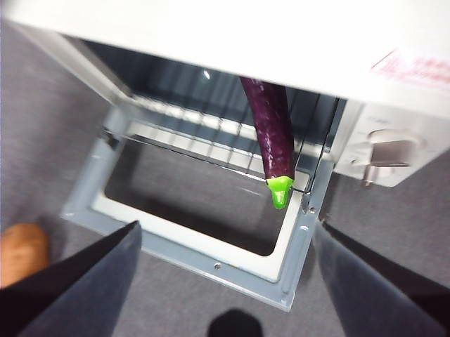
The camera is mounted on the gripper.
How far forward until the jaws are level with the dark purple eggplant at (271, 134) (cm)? Around 16.9 cm forward.
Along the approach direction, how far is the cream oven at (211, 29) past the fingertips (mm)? That'd be 133 mm.
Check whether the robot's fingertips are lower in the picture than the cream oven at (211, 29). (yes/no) Yes.
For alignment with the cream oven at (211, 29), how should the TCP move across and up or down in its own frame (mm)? Move 13 mm left and 83 mm up.
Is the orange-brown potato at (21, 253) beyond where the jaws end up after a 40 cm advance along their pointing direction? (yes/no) No
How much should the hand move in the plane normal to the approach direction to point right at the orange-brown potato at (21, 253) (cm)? It's 25.1 cm left and 16.3 cm down.
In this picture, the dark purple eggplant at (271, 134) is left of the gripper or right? It's right for the dark purple eggplant at (271, 134).
